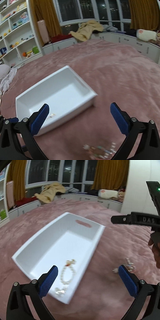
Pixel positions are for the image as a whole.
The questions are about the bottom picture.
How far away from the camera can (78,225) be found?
351 mm

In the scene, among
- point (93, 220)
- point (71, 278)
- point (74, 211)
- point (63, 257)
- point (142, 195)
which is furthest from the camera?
point (142, 195)

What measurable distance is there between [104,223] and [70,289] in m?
0.473

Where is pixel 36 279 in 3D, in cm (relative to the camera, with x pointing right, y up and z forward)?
(-14.9, -12.7, 19.9)

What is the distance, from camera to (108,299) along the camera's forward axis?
0.559 feet

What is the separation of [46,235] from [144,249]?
50.4 cm

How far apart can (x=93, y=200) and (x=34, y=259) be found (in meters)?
1.883

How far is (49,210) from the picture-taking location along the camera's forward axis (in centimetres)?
73.4

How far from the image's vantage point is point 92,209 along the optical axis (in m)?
0.671

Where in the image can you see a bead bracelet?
(68,275)

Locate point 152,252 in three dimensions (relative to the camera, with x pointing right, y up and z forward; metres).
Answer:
(0.440, -0.071, 0.295)

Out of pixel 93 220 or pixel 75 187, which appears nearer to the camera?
pixel 93 220

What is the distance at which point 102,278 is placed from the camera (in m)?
0.225

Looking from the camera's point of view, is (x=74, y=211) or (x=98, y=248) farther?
(x=74, y=211)

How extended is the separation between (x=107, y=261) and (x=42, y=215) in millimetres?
676

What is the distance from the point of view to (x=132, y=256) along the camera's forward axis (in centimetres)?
29.5

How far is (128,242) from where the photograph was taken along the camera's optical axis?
369 mm

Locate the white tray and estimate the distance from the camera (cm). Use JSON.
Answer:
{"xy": [99, 235], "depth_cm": 24.7}

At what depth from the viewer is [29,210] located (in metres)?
1.175
